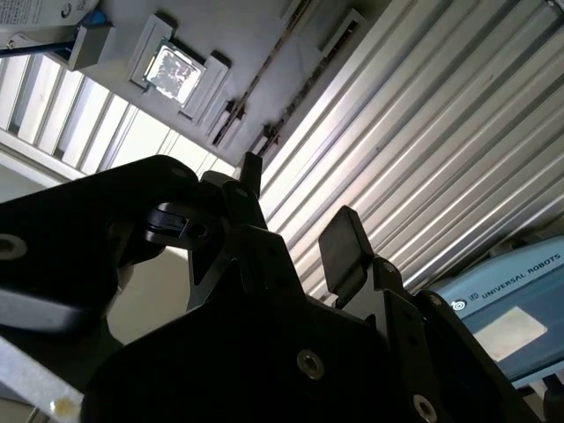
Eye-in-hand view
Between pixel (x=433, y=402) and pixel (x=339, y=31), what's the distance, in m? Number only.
0.239
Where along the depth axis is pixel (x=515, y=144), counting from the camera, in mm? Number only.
312
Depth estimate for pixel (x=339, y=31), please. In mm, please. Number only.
242
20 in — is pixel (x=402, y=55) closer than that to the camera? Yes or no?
yes
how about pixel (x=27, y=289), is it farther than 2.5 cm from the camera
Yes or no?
yes
